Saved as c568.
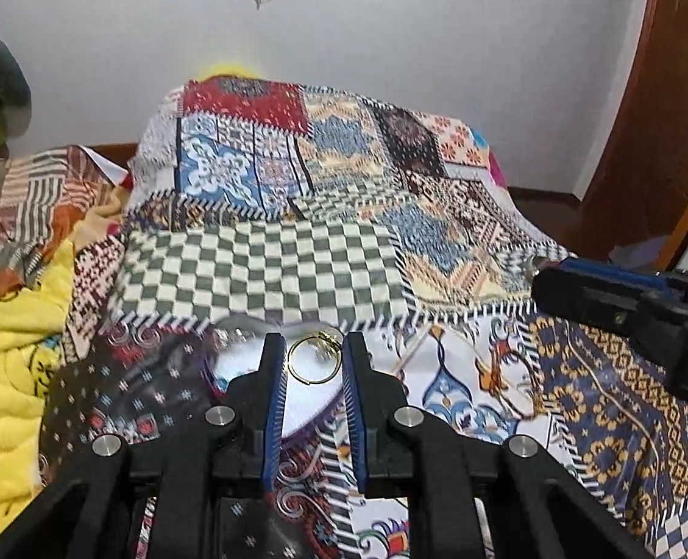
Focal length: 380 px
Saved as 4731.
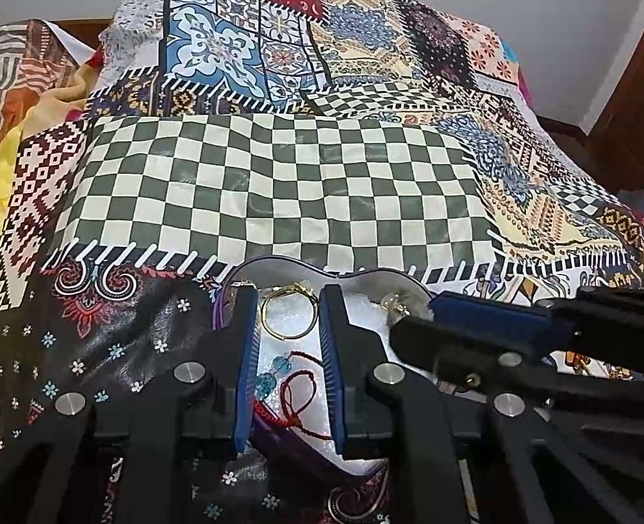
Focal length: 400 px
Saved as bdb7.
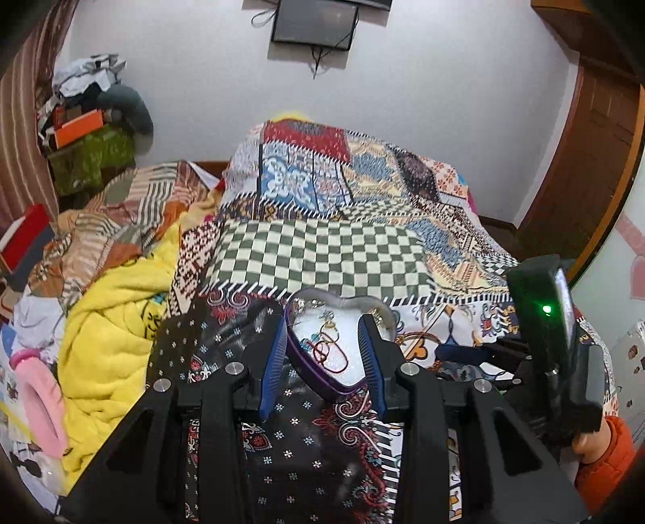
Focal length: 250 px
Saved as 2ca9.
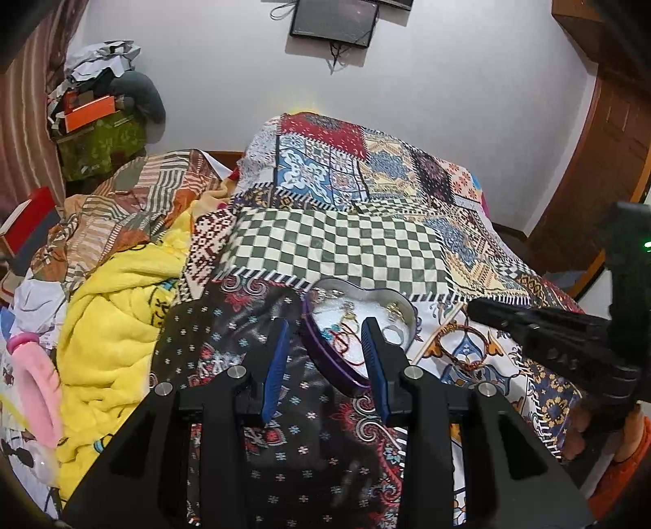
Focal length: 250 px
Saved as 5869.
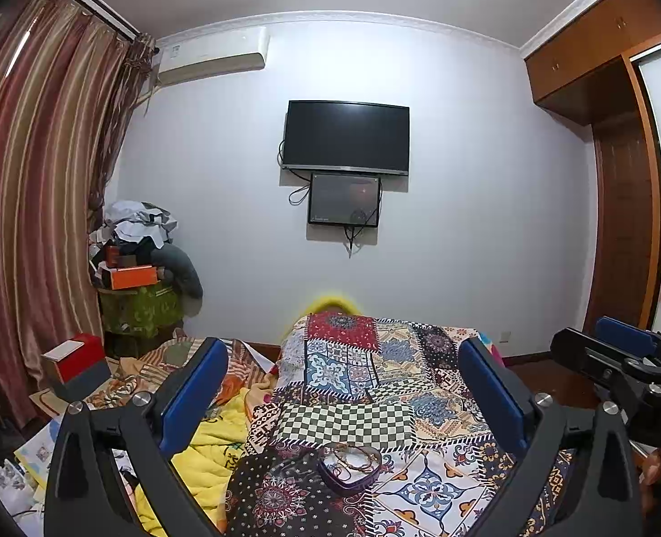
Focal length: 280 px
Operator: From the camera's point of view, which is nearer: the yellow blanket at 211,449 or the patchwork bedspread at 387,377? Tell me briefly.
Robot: The yellow blanket is closer to the camera.
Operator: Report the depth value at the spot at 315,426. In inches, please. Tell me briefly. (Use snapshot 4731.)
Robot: Its depth is about 5.6 inches.
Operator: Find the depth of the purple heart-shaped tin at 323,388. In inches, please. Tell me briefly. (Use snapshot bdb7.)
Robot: 6.8 inches or so.
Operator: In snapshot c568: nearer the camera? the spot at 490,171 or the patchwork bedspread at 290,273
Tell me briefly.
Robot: It's the patchwork bedspread at 290,273.
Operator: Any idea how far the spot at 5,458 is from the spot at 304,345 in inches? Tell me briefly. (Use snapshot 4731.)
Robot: Approximately 4.8 inches.
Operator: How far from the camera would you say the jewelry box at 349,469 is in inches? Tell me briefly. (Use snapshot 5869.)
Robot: The depth is 13.8 inches.
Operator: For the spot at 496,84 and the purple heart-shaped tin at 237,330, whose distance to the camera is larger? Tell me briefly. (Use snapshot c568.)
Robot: The spot at 496,84, it's more distant.
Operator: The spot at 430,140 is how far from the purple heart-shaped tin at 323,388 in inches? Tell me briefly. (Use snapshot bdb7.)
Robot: I'd say 64.0 inches.
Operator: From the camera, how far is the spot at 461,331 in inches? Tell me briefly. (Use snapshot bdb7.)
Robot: About 9.5 inches.
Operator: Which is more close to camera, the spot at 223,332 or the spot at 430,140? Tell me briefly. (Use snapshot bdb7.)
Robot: Looks like the spot at 223,332.
